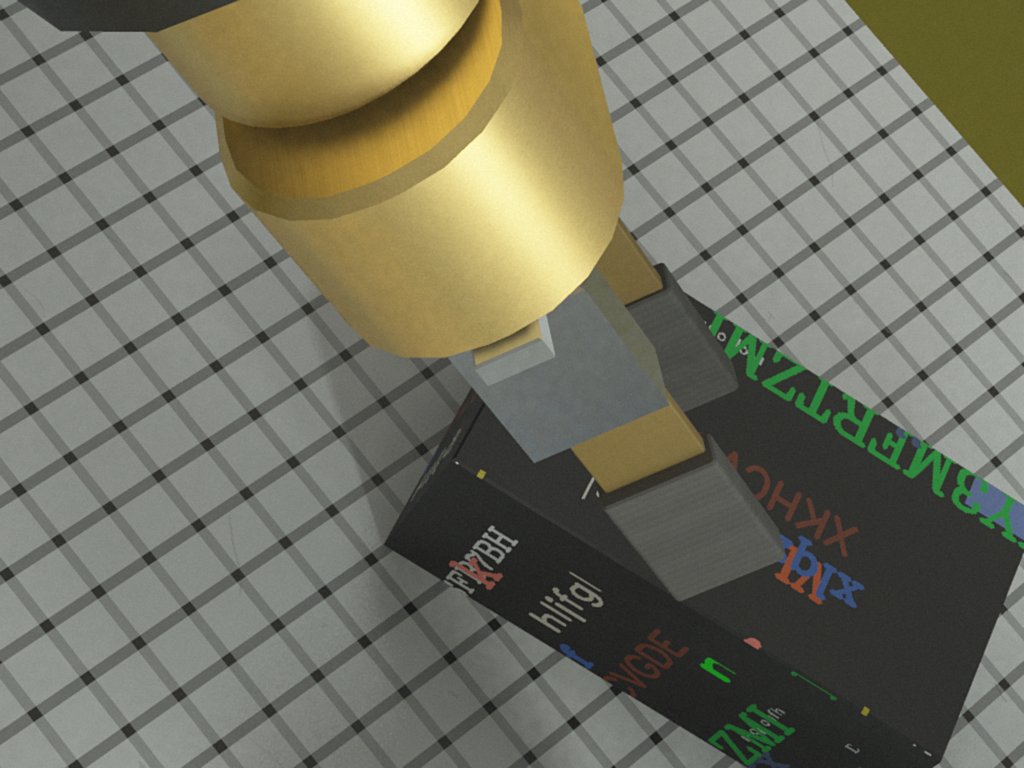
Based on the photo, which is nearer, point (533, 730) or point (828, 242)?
point (533, 730)

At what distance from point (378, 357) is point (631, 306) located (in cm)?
30.4

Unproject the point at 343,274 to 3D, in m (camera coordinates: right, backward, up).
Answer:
(-0.027, -0.452, 0.018)

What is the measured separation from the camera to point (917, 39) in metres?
1.850

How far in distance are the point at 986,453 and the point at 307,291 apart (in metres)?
0.232

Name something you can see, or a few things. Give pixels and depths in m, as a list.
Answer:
- box [772,637]: 0.788 m

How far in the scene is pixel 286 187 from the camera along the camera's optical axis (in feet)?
1.452

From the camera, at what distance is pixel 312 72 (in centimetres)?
43.4

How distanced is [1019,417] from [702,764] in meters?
0.181

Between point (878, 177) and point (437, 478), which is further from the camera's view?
point (878, 177)

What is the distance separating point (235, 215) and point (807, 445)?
7.42 inches

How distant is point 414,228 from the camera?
44.1cm

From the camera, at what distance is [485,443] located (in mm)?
783

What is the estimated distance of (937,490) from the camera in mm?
831

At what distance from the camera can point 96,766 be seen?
768 mm

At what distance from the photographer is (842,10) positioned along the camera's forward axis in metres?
0.985

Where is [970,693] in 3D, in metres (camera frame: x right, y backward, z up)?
(0.143, -0.879, -0.097)

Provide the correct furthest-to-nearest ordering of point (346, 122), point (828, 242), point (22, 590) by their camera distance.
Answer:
point (828, 242) → point (22, 590) → point (346, 122)
